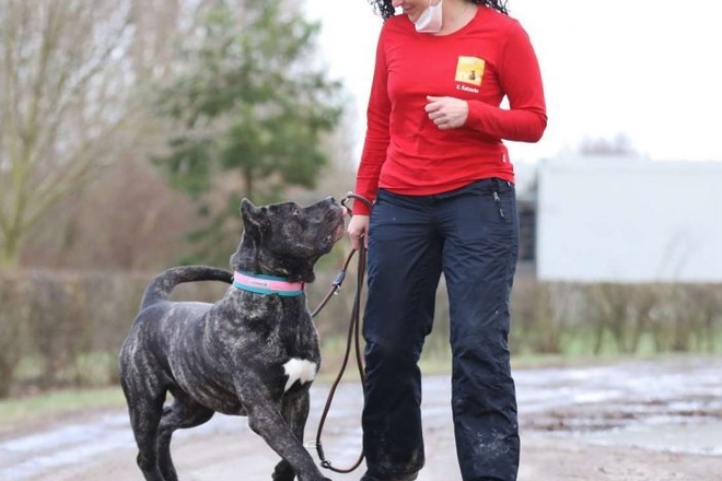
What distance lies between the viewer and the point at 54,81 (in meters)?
54.2

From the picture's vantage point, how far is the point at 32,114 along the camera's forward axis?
53.4m

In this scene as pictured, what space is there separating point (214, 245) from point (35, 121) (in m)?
21.4

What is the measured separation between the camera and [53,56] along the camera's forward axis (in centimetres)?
5353

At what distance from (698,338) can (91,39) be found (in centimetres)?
1347

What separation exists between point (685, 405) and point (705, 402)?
0.78 meters

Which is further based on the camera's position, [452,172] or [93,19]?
[93,19]

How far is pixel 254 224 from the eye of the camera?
13814 mm

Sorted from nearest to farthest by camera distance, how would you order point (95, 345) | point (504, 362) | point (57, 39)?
1. point (504, 362)
2. point (95, 345)
3. point (57, 39)

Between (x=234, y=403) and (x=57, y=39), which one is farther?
(x=57, y=39)

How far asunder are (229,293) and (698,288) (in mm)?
46460

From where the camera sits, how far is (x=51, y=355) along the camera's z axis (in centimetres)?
3973

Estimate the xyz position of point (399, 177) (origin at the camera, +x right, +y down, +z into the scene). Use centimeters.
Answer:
(17, -28, 1385)

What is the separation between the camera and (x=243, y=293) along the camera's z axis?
13.8 meters

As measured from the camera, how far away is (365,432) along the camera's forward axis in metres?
14.4

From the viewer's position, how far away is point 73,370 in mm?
40923

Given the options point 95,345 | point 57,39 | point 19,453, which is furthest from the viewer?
point 57,39

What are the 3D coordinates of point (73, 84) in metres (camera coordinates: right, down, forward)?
(-5.27, -2.86, 56.54)

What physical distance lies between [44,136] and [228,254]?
45.0 ft

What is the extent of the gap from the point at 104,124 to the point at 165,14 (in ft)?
27.5

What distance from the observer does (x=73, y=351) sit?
40.6m

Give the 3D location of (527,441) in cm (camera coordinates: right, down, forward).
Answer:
(139, 168, 2578)

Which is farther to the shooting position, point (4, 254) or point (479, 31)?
point (4, 254)
